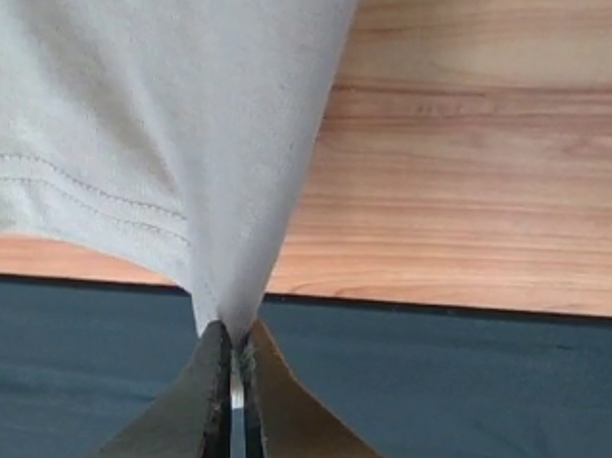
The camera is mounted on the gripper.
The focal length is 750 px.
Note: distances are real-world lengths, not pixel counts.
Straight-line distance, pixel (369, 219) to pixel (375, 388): 67 mm.
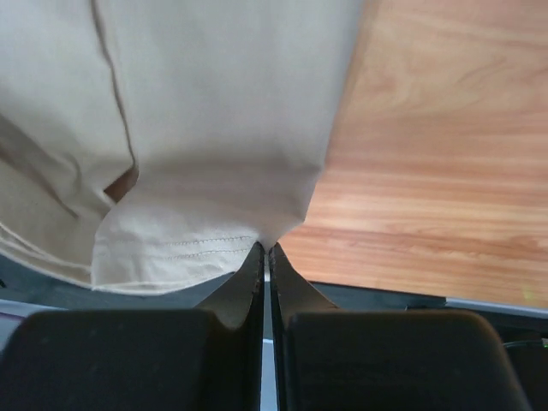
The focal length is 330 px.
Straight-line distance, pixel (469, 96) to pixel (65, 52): 188 mm.
